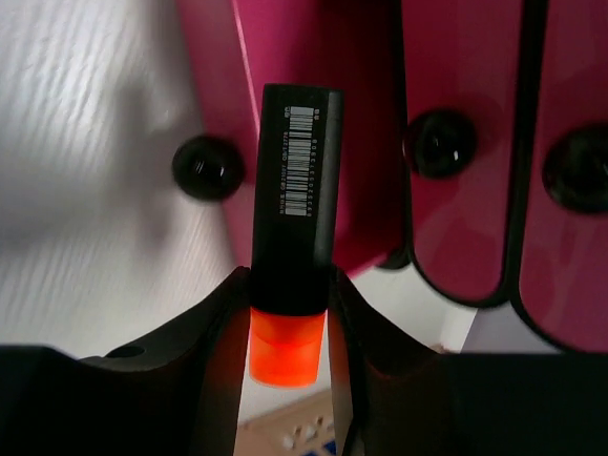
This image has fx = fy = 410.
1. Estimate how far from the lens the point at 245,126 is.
Roughly 165 millimetres.
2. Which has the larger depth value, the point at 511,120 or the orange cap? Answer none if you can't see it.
The point at 511,120.
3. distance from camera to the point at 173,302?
Roughly 217 millimetres.
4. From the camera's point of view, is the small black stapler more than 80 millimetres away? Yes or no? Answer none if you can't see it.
none
